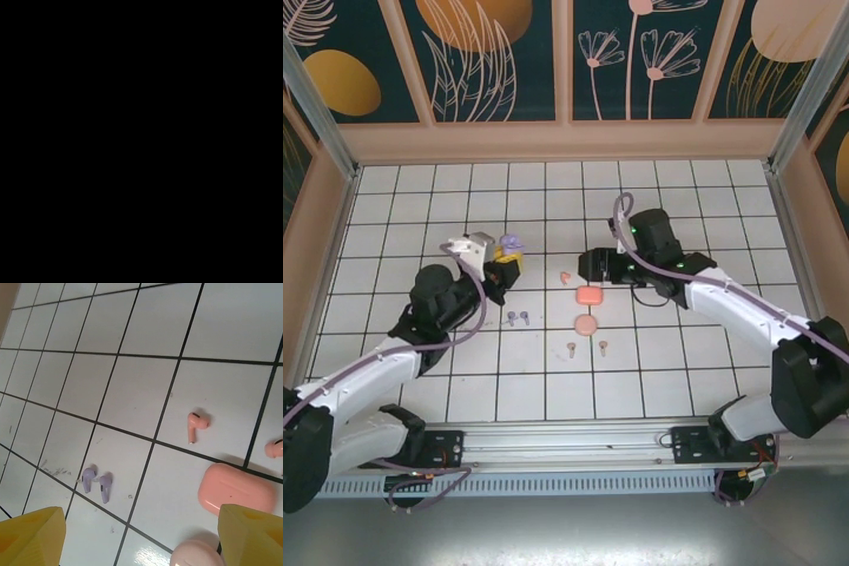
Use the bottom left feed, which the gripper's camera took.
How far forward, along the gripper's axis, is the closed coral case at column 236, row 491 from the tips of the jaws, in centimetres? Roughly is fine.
8 centimetres

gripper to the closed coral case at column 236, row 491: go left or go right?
right

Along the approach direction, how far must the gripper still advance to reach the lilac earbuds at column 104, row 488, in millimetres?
159 millimetres

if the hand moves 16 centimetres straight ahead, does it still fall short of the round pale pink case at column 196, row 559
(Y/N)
N

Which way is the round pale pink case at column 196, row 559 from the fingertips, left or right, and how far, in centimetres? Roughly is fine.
right: 5 centimetres

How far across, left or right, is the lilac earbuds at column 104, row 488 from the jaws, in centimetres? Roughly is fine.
left: 4 centimetres

